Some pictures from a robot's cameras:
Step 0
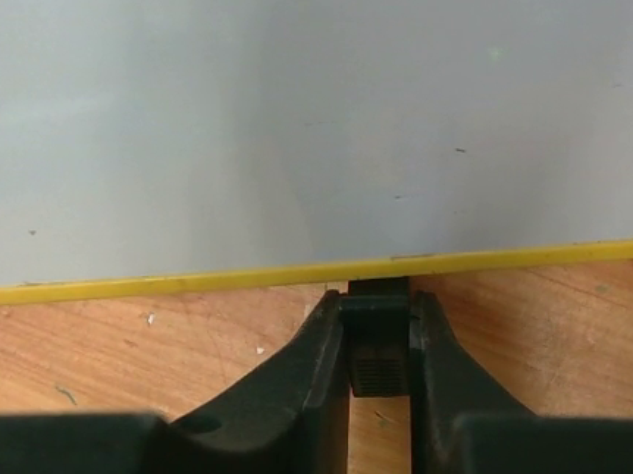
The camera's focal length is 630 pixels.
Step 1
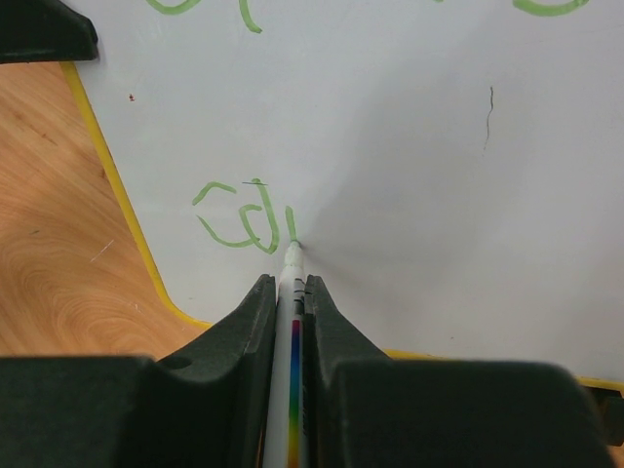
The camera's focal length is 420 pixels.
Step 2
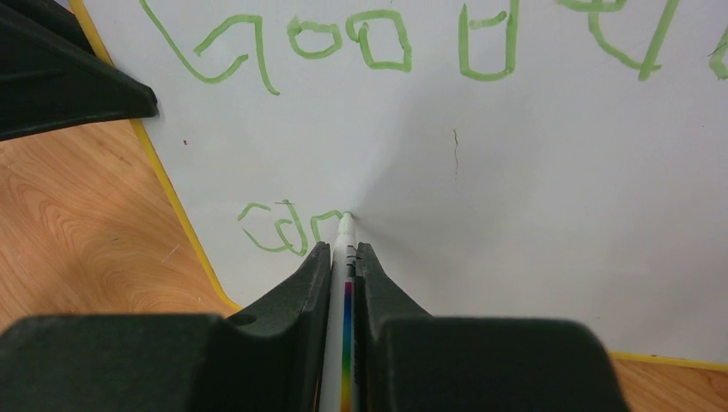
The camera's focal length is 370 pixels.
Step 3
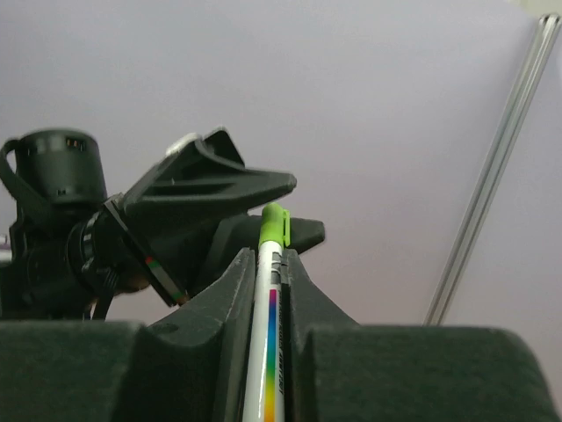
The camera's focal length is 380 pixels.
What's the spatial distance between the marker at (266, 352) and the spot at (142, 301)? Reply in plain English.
Close to 64.0 cm.

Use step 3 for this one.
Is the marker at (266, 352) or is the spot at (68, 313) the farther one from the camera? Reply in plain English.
The spot at (68, 313), it's more distant.

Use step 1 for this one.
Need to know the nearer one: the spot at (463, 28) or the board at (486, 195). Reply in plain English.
The closer one is the spot at (463, 28).

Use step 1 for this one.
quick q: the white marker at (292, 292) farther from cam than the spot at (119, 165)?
No.

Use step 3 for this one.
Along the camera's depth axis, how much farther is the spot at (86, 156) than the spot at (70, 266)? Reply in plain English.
4.3 cm farther.

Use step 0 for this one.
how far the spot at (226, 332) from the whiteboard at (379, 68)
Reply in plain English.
The distance is about 7.5 cm.

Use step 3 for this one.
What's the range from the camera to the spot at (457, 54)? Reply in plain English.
Its depth is about 74.8 cm.

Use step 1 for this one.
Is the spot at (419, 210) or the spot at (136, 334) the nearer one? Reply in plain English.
The spot at (419, 210) is nearer the lens.

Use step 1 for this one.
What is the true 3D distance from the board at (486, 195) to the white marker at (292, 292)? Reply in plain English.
Somewhere around 8.1 cm.

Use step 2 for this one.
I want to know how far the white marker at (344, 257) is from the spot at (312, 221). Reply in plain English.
7.2 cm

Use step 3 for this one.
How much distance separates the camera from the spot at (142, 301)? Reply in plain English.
The camera is 66.7 cm from the spot at (142, 301).

